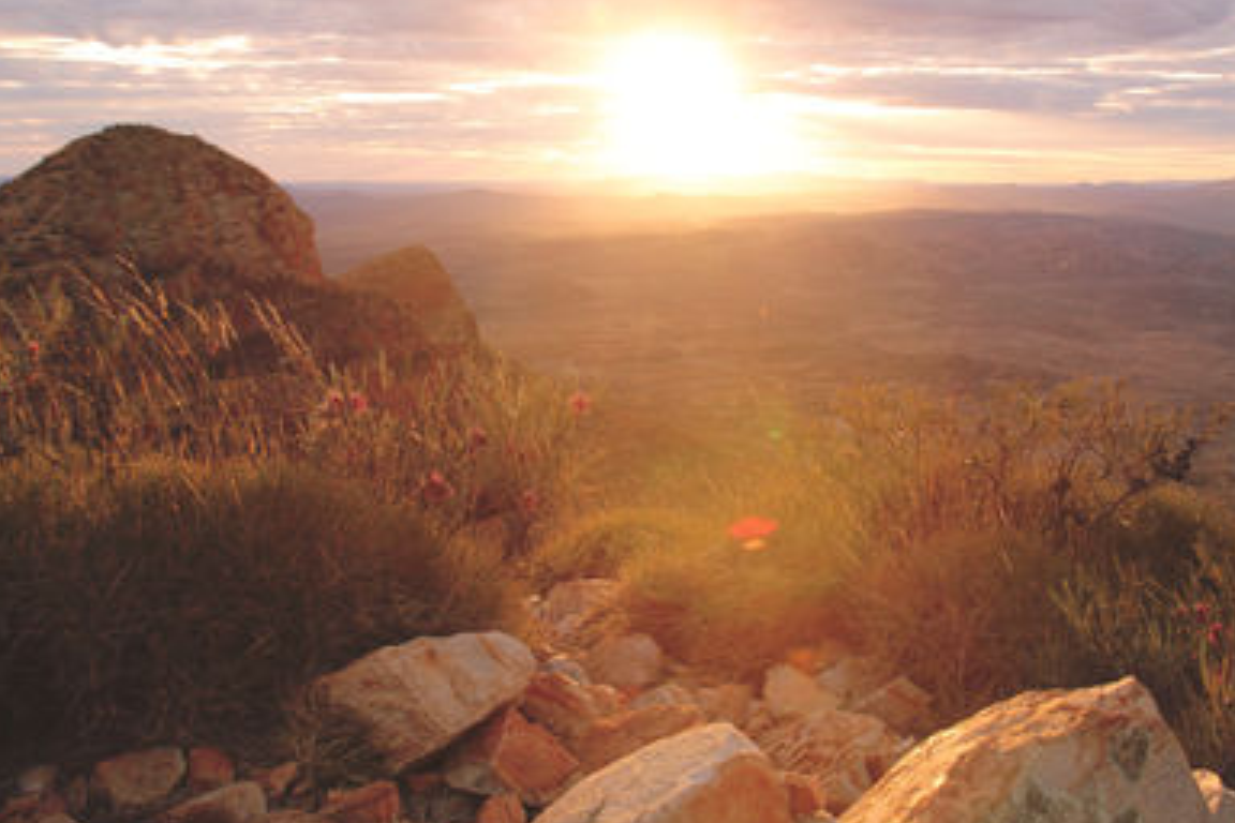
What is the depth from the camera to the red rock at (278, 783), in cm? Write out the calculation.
Opposite edges: (262, 790), (298, 767)
Real size across the line of sight ~ 12.4 cm
Size in pixels = sqrt((298 - 262)**2 + (790 - 767)**2) = 43 px
Focal length ~ 1040 px
Distance from the camera = focal length * real size / size in pixels = 1040 * 12.4 / 43 = 299.9 cm
